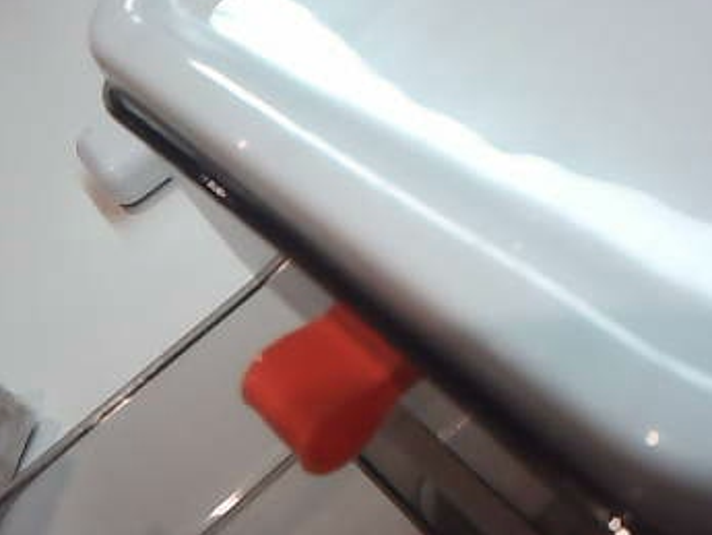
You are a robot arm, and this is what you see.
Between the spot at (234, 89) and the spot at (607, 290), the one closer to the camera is the spot at (607, 290).
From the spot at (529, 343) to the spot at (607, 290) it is 0.7 cm.
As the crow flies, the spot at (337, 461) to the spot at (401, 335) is 3.0 cm.
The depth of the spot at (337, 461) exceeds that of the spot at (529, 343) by 4.1 cm.
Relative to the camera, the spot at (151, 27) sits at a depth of 13.2 cm.
